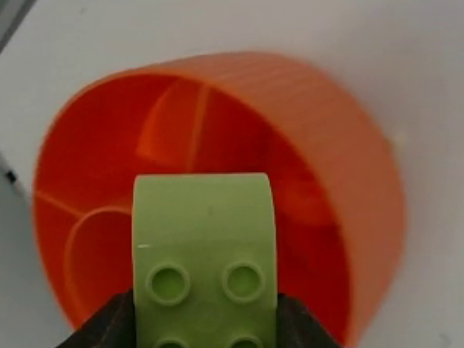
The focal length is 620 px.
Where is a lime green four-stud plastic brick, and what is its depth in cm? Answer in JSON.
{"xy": [203, 275], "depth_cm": 13.1}
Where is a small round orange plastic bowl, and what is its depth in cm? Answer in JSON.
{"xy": [364, 192], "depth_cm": 21.8}
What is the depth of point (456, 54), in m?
0.24
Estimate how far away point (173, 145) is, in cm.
30.7
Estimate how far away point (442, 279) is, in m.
0.28
